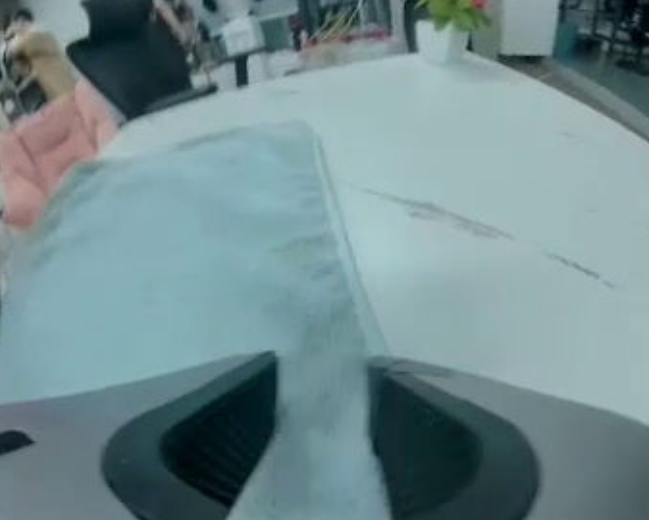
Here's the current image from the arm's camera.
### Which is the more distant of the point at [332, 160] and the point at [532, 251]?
The point at [332, 160]

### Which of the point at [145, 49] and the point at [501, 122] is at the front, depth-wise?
The point at [501, 122]

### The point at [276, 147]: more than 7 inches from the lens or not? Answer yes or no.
Yes

